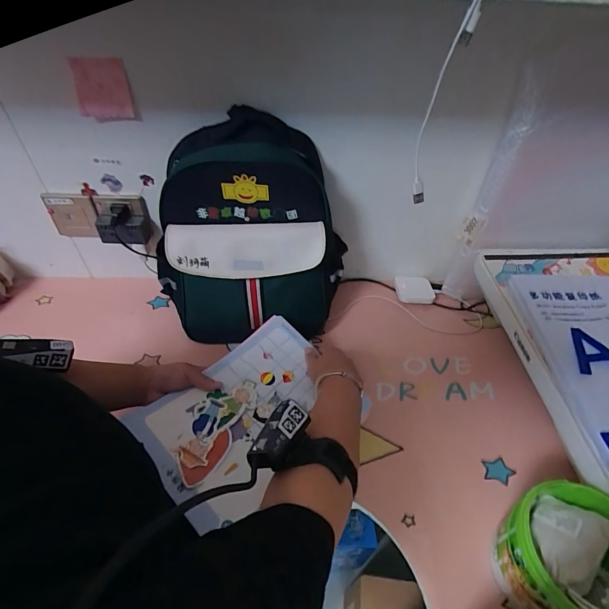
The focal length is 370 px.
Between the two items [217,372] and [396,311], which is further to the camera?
[396,311]

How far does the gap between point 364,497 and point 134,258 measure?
606mm

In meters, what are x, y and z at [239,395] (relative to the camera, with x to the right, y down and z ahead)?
(-0.094, 0.131, 0.531)

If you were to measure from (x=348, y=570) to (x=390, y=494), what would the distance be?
2.674 feet

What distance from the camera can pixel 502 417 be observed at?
61.4cm

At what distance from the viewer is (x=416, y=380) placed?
65.0 centimetres

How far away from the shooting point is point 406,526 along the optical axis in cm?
49.2

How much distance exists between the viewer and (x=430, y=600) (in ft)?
1.423

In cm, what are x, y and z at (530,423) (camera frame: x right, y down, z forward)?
(37.1, 19.6, 60.4)

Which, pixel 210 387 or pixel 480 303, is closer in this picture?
pixel 210 387

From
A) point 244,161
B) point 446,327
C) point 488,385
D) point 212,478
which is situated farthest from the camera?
point 446,327

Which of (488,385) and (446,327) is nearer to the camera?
(488,385)

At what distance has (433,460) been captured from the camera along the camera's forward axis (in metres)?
0.554

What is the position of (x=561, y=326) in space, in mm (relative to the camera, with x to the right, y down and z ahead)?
(361, 32, 516)

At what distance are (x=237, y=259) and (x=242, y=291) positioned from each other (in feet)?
0.186

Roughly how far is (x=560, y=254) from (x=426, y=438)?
1.371ft

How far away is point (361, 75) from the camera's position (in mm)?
622

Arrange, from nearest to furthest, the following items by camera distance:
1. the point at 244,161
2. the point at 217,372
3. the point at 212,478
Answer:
1. the point at 212,478
2. the point at 244,161
3. the point at 217,372

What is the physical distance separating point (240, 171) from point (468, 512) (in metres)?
0.565

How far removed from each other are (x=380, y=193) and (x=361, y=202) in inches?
1.61

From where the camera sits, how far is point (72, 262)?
2.526ft

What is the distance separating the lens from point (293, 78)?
75.7cm

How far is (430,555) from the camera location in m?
0.469
